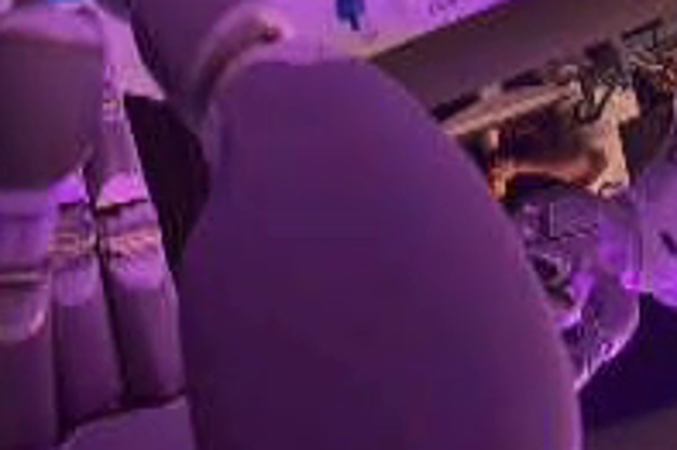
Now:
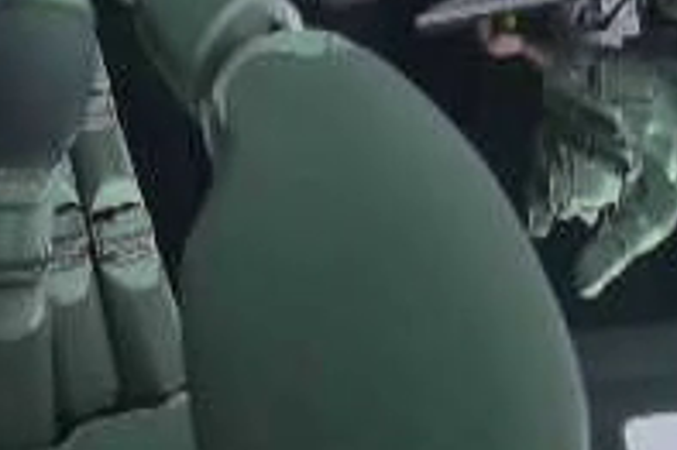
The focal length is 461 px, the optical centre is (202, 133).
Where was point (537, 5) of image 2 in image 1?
[536, 109]
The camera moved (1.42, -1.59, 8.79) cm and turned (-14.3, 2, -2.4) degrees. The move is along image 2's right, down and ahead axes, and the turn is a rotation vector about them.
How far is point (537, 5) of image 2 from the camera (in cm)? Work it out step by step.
Same point in image 1: (536, 109)
Lens distortion: too large to triangulate
Depth: about 128.7 cm
